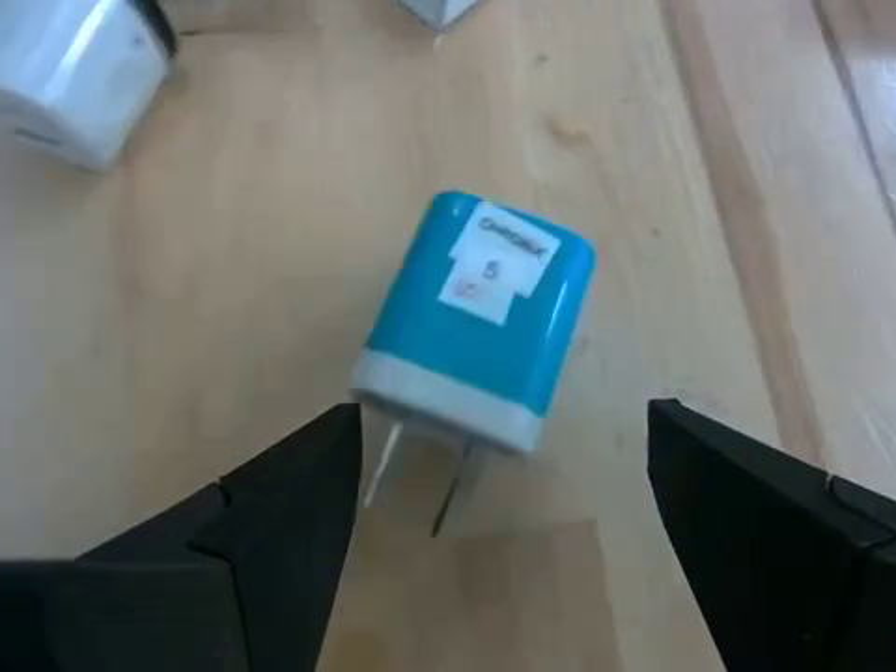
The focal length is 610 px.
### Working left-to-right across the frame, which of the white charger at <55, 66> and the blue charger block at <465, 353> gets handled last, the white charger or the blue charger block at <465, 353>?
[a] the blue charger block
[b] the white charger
[a] the blue charger block

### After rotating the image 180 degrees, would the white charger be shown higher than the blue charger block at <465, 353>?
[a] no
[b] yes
[a] no

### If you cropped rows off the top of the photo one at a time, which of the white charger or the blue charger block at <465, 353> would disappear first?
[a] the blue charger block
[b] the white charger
[b] the white charger

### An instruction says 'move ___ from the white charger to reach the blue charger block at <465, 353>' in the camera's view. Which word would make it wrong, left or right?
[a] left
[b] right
[a] left

